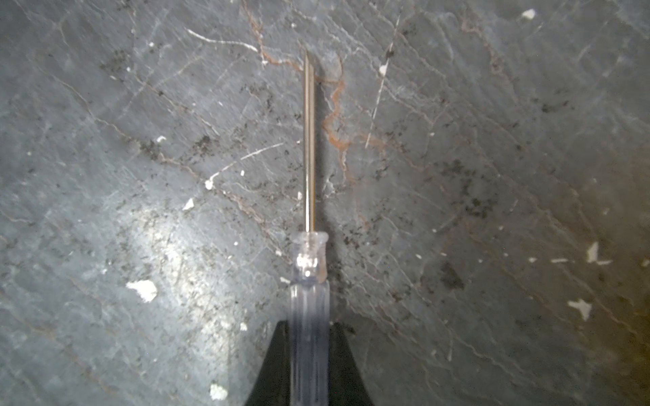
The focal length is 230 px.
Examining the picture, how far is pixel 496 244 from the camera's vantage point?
0.103m

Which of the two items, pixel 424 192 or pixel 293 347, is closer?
pixel 293 347

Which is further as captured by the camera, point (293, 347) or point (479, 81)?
point (479, 81)

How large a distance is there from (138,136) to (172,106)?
1.9 centimetres

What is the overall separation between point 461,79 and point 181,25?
13.0cm

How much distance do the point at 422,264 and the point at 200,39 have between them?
0.137 metres

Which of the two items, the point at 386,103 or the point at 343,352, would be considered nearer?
the point at 343,352

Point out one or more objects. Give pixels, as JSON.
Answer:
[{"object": "screwdriver", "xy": [308, 292]}]

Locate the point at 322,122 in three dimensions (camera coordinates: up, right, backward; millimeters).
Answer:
(34, 2, -103)

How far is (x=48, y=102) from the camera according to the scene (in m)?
0.099

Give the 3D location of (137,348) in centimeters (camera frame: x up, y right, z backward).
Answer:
(-5.8, -7.6, -9.6)

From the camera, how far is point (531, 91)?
0.352ft

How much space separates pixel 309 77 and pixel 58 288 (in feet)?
0.448

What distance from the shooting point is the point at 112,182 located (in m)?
0.098

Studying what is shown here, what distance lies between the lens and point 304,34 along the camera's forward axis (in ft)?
0.341

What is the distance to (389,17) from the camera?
0.106 meters

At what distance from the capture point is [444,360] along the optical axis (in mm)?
100

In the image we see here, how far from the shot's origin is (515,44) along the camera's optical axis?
0.355 ft
